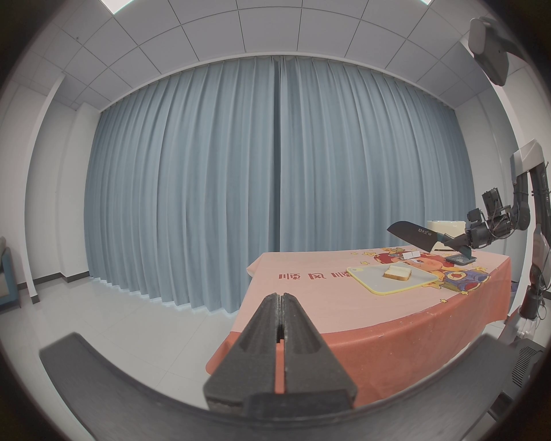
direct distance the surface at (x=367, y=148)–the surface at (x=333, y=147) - 13.6 inches
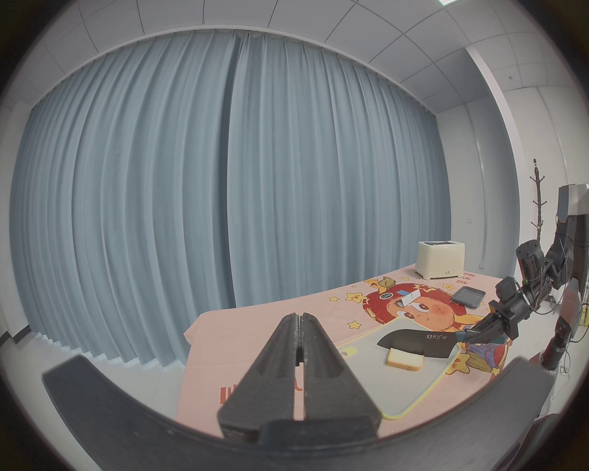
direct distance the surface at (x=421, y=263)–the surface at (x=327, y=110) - 50.3 inches
